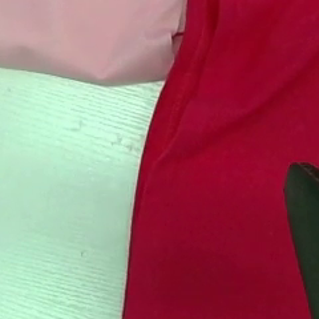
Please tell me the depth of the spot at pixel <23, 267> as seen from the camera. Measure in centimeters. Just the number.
37.5
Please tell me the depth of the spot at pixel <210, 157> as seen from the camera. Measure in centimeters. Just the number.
36.3
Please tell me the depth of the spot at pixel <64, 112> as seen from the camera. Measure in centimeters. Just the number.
37.4
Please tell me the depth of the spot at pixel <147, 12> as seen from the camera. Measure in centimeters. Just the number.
34.4
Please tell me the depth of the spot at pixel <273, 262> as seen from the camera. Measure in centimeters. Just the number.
36.4
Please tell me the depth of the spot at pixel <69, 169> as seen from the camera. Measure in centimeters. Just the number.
37.4
